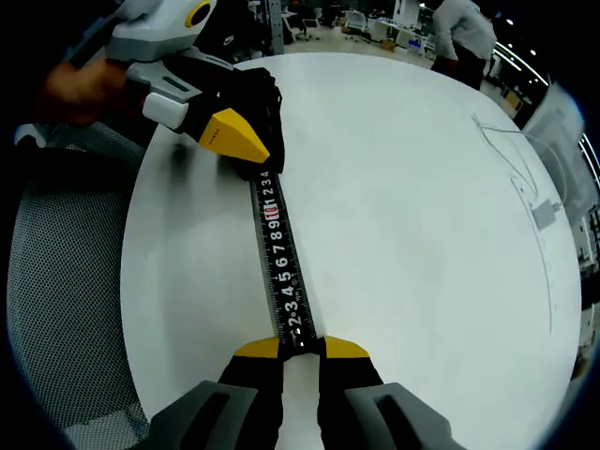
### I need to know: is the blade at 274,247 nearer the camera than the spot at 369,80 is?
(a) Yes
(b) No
a

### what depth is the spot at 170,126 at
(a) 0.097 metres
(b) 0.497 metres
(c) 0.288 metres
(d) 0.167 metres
a

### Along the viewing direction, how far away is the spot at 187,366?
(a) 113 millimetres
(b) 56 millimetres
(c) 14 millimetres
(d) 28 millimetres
a

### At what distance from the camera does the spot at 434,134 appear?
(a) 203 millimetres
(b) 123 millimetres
a

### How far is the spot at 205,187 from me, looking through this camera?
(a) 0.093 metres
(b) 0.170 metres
b

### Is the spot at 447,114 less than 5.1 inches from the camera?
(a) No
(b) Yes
a

